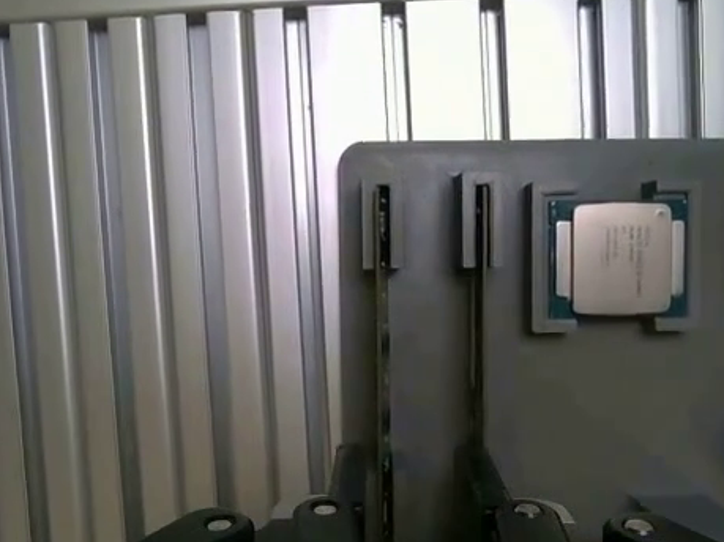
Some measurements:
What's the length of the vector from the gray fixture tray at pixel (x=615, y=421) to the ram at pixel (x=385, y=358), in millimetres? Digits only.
96

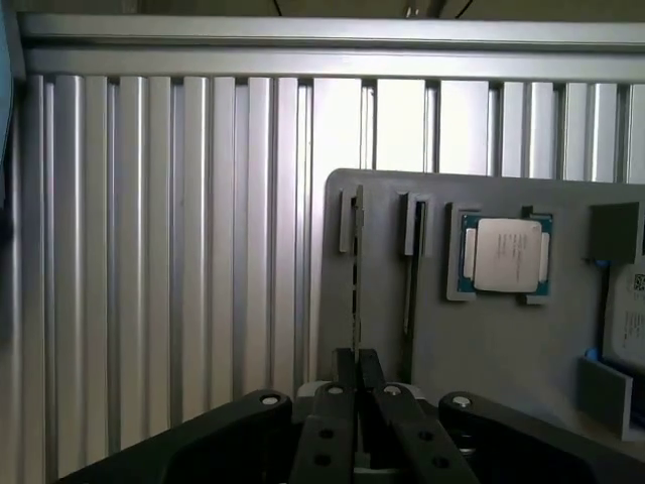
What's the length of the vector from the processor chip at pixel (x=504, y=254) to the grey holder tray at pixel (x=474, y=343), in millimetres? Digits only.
58

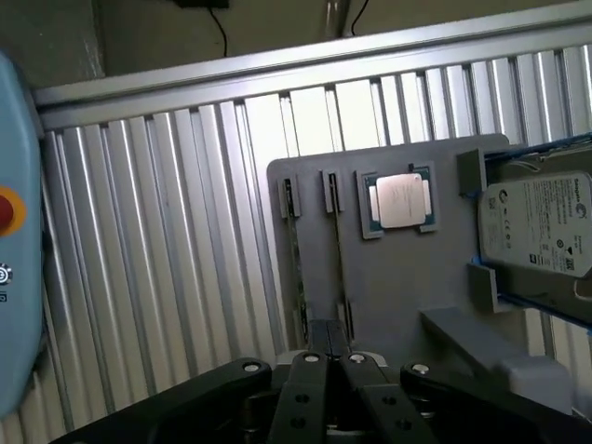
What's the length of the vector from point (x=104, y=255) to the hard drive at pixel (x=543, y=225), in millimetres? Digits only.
339

